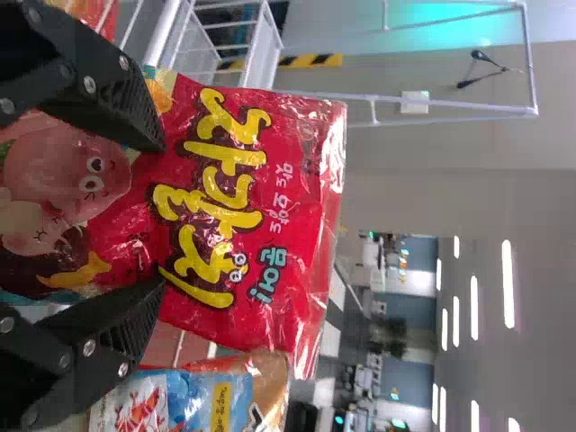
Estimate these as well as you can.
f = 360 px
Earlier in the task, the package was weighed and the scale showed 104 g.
For this image, is point (257, 261) less than 9 inches away from the camera? Return JSON.
Answer:
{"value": true}
How far does the camera sit from point (155, 191) (inches)? Return JSON.
Answer:
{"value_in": 6.7}
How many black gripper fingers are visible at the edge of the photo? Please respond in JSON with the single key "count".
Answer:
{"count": 2}
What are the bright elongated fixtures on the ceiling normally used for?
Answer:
Lighting the room
Report the depth value at the red bag located at (244, 207). (Unit: inches) Return JSON.
Answer:
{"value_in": 7.1}
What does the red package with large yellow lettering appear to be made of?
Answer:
Shiny, flexible plastic film
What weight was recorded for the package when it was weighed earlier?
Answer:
The recorded weight of the package was 104 g.
